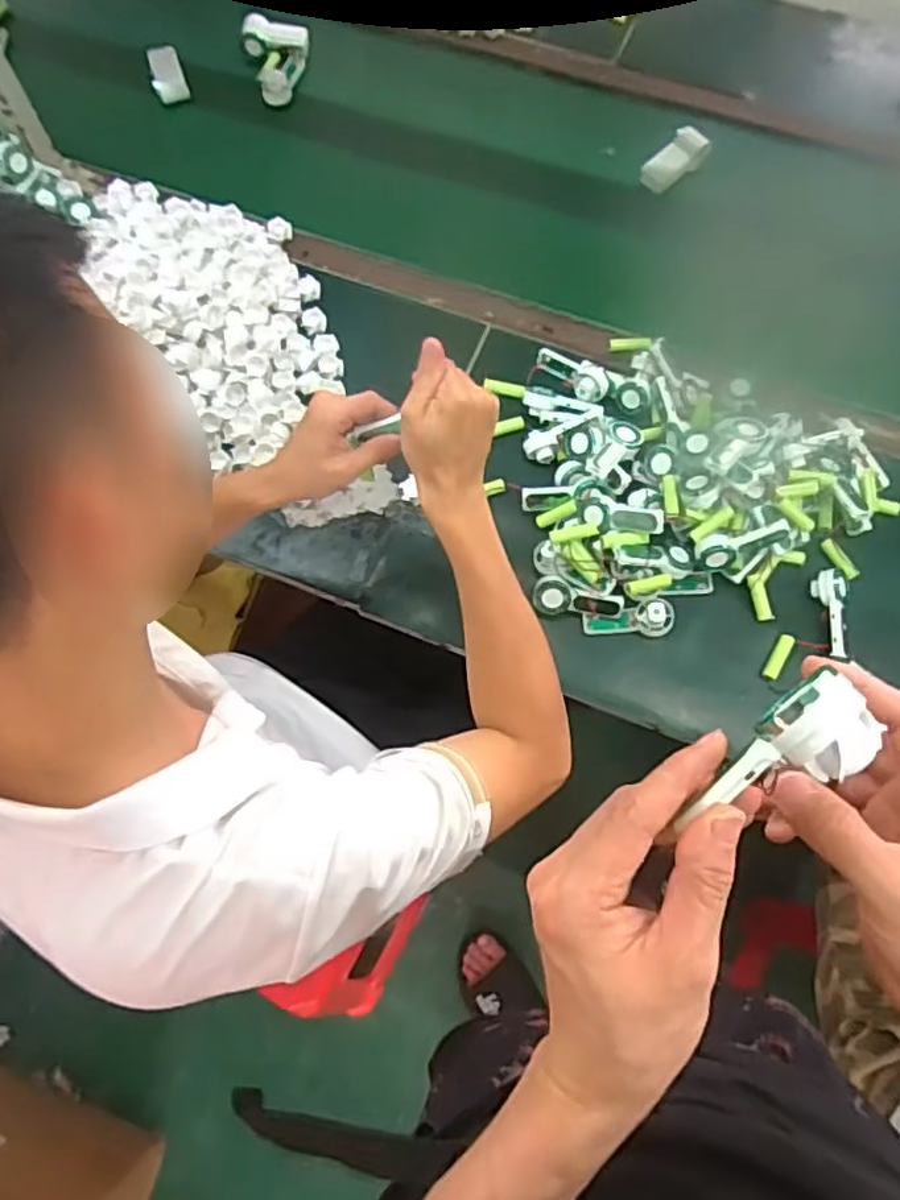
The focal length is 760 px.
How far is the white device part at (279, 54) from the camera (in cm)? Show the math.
Edges: (275, 21), (275, 109)
Actual span ≈ 12.9 cm
Span in pixels = 109 − 21 = 88 px
Distance from the camera = focal length × actual span / span in pixels = 760 × 12.9 / 88 = 111.4 cm
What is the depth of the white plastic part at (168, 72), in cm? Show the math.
Edges: (157, 47), (177, 105)
Actual span ≈ 9.0 cm
Span in pixels = √((177 − 157)² + (105 − 47)²) = 61 px
Distance from the camera = focal length × actual span / span in pixels = 760 × 9.0 / 61 = 112.1 cm
